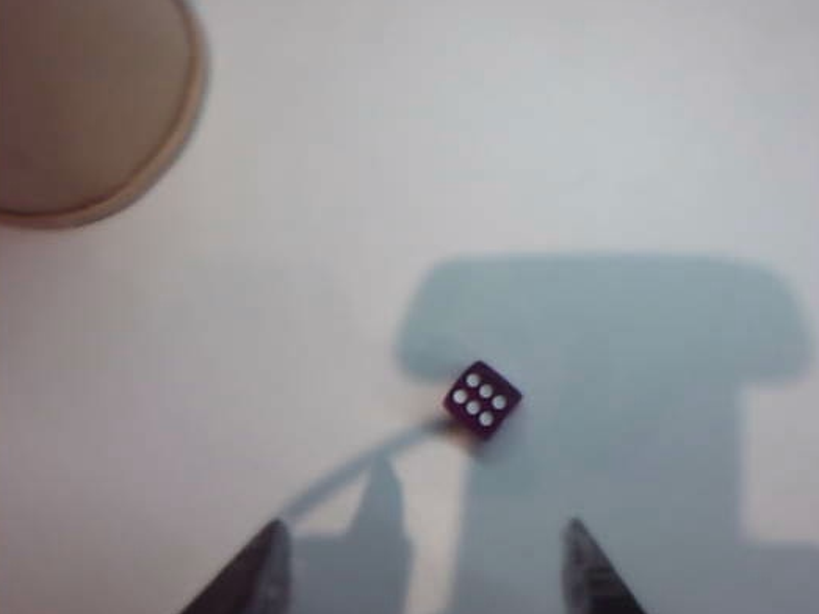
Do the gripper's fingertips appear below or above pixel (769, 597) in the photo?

In the photo, the gripper's fingertips are above pixel (769, 597).

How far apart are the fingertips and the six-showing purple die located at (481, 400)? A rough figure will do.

Right now, the six-showing purple die located at (481, 400) is 4 centimetres from the gripper tips.

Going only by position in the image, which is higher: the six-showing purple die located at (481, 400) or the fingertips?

The six-showing purple die located at (481, 400) is higher in the image.

